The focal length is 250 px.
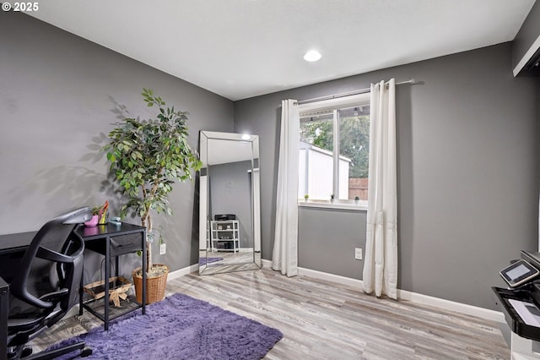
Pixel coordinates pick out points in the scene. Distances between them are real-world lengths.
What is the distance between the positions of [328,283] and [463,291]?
1327mm

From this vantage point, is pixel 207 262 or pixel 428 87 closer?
pixel 428 87

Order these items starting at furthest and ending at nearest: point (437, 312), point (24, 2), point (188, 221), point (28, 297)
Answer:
point (188, 221), point (437, 312), point (24, 2), point (28, 297)

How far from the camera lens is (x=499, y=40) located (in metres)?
2.18

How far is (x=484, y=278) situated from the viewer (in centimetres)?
227

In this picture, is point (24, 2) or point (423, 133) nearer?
point (24, 2)

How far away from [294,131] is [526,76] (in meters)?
2.25

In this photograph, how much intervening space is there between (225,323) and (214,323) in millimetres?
95

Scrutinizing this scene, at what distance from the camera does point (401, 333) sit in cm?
203

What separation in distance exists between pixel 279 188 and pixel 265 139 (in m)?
0.78

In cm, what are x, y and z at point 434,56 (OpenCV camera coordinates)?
(164, -124, 249)

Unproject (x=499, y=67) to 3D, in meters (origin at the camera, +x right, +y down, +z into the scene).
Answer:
(2.07, -1.01, 2.24)

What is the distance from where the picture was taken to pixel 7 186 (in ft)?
6.06

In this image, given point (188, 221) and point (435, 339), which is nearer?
point (435, 339)

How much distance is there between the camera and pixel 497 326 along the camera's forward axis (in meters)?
2.13

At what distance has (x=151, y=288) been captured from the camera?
2447mm

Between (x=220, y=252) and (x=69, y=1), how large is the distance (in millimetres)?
2913

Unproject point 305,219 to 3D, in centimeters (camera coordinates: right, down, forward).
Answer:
(47, 52, 331)

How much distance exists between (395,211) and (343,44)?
1745mm

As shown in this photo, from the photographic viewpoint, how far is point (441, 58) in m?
2.48

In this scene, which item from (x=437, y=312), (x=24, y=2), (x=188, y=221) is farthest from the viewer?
(x=188, y=221)

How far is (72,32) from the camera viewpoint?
218 cm

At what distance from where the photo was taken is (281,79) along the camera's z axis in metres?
3.15
